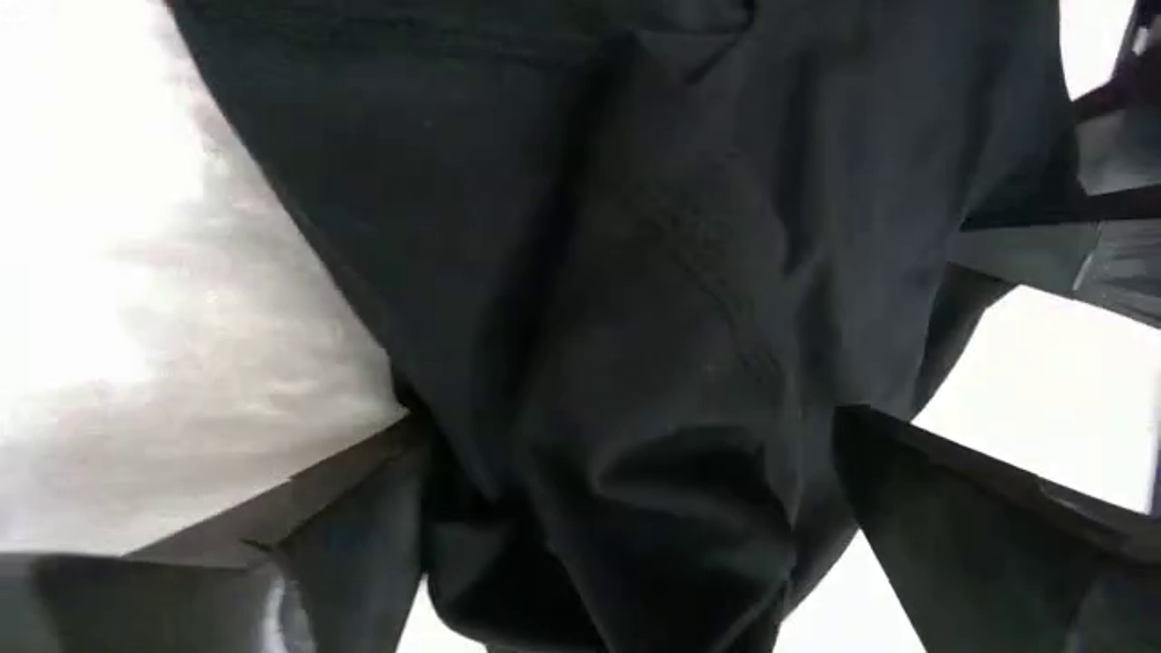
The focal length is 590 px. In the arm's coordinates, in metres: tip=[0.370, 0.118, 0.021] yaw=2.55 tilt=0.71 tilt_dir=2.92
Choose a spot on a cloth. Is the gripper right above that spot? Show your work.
Cloth: at (617, 454)
Spot straight below the gripper: (633, 433)
Gap right in the picture: about -0.001 m
Gap up in the picture: about -0.003 m
Picture right, in the arm's axes = (cos(yaw), sin(yaw)) = (cos(2.55), sin(2.55)) = (-0.830, 0.558)
Picture up, in the arm's axes = (-sin(yaw), cos(yaw)) = (-0.558, -0.830)
Move = gap right * picture right + gap up * picture up = -0.001 * (-0.830, 0.558) + (-0.003) * (-0.558, -0.830) = (0.003, 0.002) m
Goal = tip + move = (0.370, 0.118) + (0.003, 0.002) = (0.373, 0.120) m
Distance to move = sqrt(0.003^2 + 0.002^2) = 0.004 m
Lined up (within 0.02 m)? 0.004 < 0.02, so yes
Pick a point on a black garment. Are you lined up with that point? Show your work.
Black garment: at (599, 526)
Spot straight below the gripper: (633, 433)
Gap right in the picture: about -0.004 m
Gap up in the picture: about -0.019 m
Picture right, in the arm's axes = (cos(yaw), sin(yaw)) = (cos(2.55), sin(2.55)) = (-0.830, 0.558)
Picture up, in the arm's axes = (-sin(yaw), cos(yaw)) = (-0.558, -0.830)
Move = gap right * picture right + gap up * picture up = -0.004 * (-0.830, 0.558) + (-0.019) * (-0.558, -0.830) = (0.014, 0.014) m
Goal = tip + move = (0.370, 0.118) + (0.014, 0.014) = (0.384, 0.132) m
Distance to move = sqrt(0.014^2 + 0.014^2) = 0.01980 m
Lined up (within 0.02 m)? 0.01980 < 0.02, so yes
